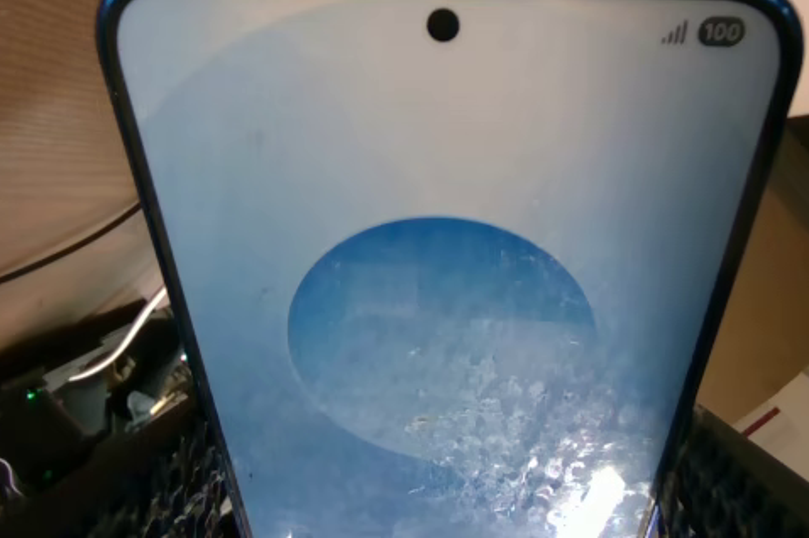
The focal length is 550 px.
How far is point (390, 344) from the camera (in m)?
0.075
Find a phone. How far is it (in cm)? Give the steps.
Pixel: (451, 151)
Edges: (158, 250), (739, 253)
Apparent size = √((739 - 158)² + (253 - 250)²) = 581 px
Physical size ≈ 7.3 cm
Distance = focal length × physical size / apparent size = 550 × 7.3 / 581 = 6.9 cm
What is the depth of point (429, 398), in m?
0.079
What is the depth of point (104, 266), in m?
0.443
